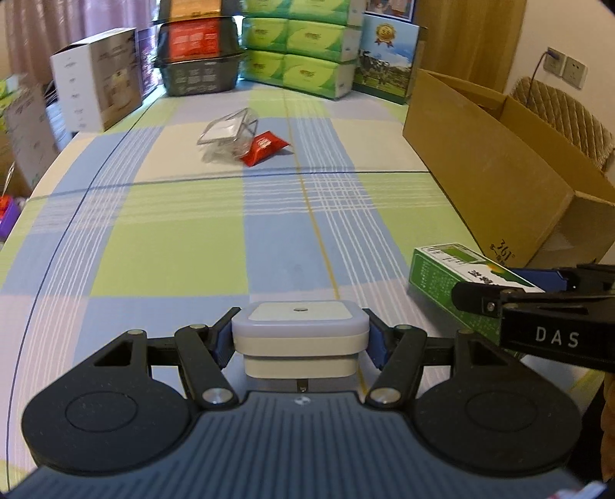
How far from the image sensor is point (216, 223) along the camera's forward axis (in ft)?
0.908

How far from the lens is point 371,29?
491 millimetres

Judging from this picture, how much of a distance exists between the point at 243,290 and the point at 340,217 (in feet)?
0.430

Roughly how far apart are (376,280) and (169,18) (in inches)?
23.47

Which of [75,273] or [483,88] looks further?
[483,88]

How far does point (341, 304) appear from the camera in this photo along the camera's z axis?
13.6cm

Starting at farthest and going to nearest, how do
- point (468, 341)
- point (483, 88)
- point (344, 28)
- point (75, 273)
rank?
point (344, 28), point (483, 88), point (75, 273), point (468, 341)

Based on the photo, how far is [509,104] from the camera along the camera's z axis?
391 mm

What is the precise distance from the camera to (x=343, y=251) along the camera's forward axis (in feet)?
0.867

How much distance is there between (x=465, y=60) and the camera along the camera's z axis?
0.660 metres

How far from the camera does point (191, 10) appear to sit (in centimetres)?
38.8

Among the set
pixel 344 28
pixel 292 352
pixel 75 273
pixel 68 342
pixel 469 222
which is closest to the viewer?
pixel 292 352

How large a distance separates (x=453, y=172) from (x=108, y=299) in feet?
1.319

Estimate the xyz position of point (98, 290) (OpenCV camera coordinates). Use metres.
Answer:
(-0.182, 0.041, 0.207)

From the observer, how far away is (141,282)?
220 millimetres

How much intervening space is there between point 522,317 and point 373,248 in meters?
0.181

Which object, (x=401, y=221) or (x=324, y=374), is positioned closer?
(x=324, y=374)

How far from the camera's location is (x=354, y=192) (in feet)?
1.090

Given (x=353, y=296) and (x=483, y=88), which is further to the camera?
(x=483, y=88)

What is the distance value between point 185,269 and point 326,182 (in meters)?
0.192

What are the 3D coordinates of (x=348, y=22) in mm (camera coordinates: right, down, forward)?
(86, -422, 422)

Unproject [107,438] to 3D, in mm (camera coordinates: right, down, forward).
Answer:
(-40, 40, 38)

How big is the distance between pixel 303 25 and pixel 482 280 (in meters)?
0.565
